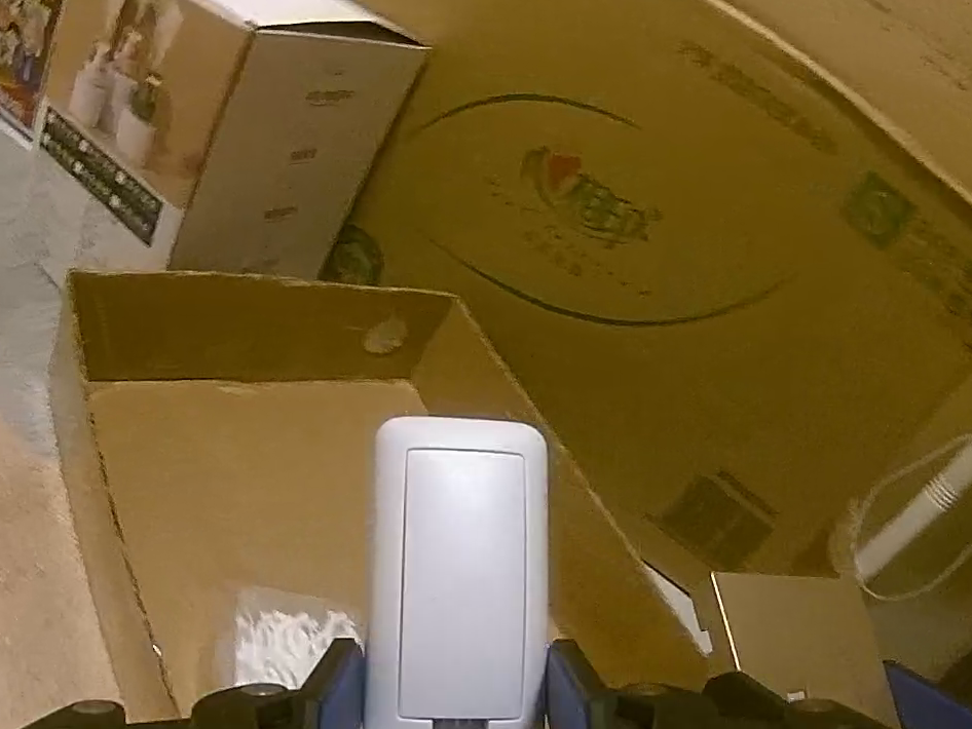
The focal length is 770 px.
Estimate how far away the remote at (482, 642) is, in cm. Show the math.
Physical span ≈ 3.5 cm
Edge pixels: (366, 639), (548, 644)
Span in the image = √((548 − 366)² + (644 − 639)²) = 182 px
Depth = focal length × physical span ÷ span in the image = 770 × 3.5 ÷ 182 = 14.8 cm
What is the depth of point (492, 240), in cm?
39.4
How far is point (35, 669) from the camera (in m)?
0.236
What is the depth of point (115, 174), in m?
0.313
